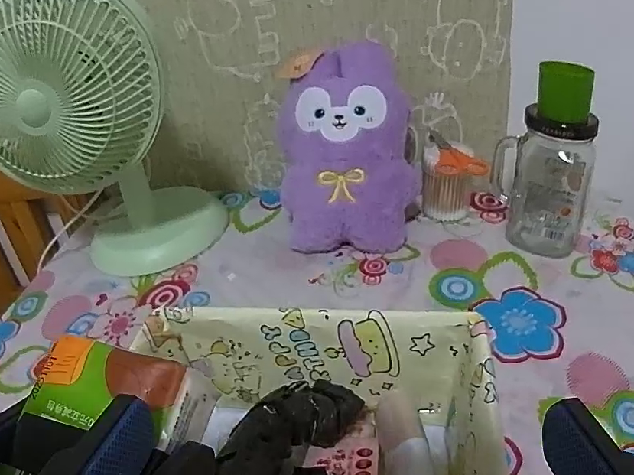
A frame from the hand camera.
> Would it be a mistake to describe the small pink printed packet seen at (344,462) as being to the right of the pack in this photo?
no
> If the photo is trimmed a little at a time from the top, which of the pack or the purple plush toy gets cut off first?
the purple plush toy
> If this image were rotated 180 degrees, on which side of the small pink printed packet seen at (344,462) would the pack be, left or right?
right
> To tow the purple plush toy over to the green fan, which way should the robot drag it, left or right?
left
> After releasing the green fan, which way in the camera image should the wrist move to get to the purple plush toy, left or right?
right
